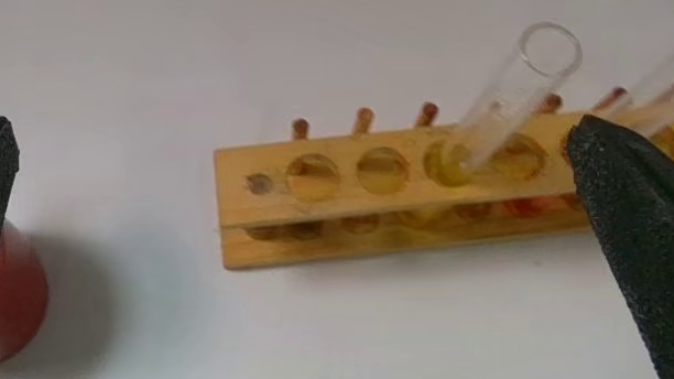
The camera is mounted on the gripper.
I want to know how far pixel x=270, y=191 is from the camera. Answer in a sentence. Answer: It's roughly 12.2 inches from the lens.
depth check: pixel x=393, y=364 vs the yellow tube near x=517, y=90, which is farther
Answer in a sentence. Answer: That's pixel x=393, y=364.
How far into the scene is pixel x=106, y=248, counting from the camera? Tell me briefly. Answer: Depth: 15.0 inches.
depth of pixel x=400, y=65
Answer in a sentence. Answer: Its depth is about 17.2 inches.
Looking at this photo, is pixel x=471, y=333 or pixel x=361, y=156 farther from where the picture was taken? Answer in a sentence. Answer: The farther one is pixel x=471, y=333.
